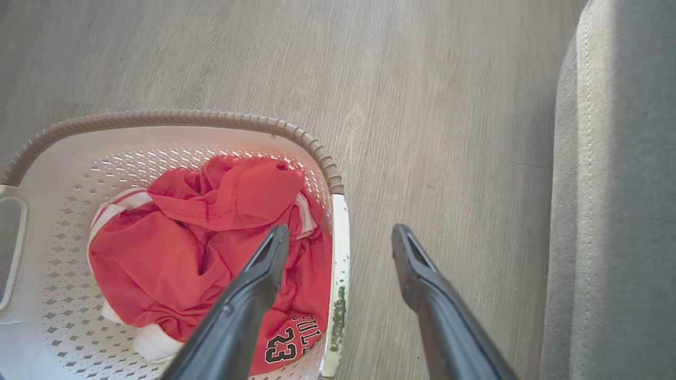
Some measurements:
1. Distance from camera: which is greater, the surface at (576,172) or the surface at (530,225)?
the surface at (530,225)
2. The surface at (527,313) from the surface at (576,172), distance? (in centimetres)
17.2 centimeters
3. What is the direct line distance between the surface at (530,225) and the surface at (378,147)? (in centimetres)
20.8 centimeters
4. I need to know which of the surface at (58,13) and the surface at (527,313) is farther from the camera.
the surface at (58,13)
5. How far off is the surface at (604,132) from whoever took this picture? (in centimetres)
19.7 centimeters
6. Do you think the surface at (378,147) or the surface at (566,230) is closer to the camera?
the surface at (566,230)
